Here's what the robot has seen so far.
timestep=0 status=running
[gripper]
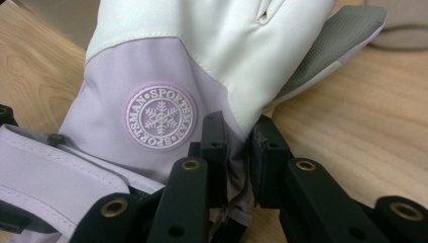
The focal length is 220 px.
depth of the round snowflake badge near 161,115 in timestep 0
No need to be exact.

It's 9cm away.

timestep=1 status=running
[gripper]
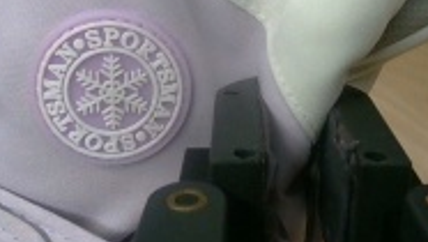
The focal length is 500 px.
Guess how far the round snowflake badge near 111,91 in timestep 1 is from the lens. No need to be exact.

I'd estimate 9cm.

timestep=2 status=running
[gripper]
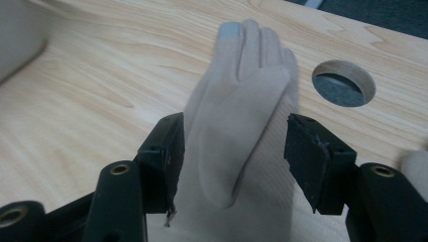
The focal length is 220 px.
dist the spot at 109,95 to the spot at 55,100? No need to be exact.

The distance is about 5cm.

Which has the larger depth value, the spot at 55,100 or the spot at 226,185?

The spot at 55,100 is the more distant one.

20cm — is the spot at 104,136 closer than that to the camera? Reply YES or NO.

YES

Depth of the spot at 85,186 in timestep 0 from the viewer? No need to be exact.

About 9cm.

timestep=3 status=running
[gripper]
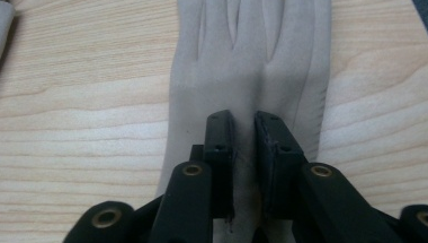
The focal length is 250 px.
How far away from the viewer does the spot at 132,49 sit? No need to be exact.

I'd say 16cm.

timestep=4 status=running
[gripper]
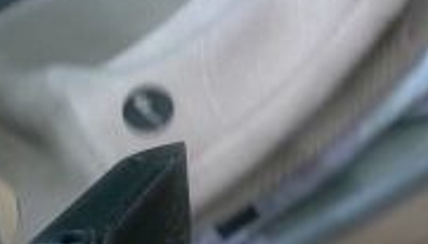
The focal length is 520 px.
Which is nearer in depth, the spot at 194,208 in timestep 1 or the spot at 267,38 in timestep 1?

I'd say the spot at 194,208 in timestep 1.

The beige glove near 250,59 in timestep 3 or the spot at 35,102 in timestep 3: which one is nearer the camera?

The beige glove near 250,59 in timestep 3 is nearer.

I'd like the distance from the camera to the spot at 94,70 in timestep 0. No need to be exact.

I'd say 9cm.

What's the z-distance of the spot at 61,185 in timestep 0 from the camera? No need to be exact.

The camera is 9cm from the spot at 61,185 in timestep 0.

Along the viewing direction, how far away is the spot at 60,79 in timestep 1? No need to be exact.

It's about 9cm away.

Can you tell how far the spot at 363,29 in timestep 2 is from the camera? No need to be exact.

21cm.

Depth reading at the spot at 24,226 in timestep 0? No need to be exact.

Its depth is about 9cm.

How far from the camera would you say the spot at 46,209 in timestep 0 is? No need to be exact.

8cm from the camera.

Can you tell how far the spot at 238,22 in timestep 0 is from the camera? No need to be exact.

Approximately 8cm.

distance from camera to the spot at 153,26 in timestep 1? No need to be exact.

9cm, roughly.

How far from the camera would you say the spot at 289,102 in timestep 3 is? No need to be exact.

About 10cm from the camera.

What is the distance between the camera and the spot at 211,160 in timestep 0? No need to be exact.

Somewhere near 7cm.

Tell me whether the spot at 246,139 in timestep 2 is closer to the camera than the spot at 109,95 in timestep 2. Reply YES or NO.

YES

